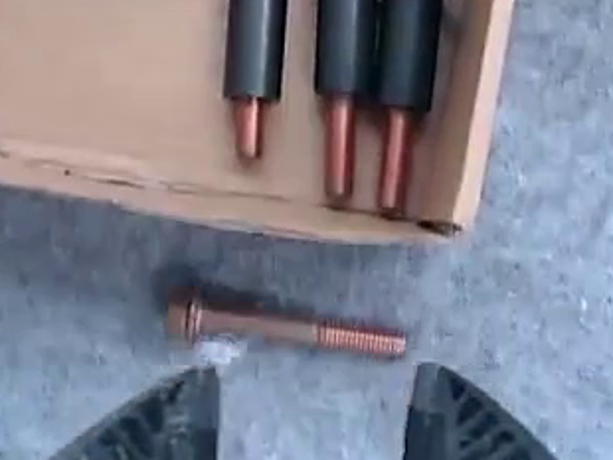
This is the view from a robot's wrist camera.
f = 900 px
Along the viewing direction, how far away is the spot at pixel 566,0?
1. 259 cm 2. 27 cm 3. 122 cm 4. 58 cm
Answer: 2. 27 cm
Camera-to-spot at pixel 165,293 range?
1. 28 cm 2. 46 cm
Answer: 1. 28 cm
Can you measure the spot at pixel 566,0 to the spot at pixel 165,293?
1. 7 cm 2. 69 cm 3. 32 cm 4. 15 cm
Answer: 4. 15 cm
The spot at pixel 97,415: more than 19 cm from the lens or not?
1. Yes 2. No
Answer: 1. Yes
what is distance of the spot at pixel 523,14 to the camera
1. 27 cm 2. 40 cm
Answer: 1. 27 cm
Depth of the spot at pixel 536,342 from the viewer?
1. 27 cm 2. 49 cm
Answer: 1. 27 cm
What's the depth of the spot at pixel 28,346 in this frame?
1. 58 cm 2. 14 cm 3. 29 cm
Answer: 3. 29 cm
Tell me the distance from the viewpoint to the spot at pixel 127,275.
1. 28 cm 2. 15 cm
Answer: 1. 28 cm
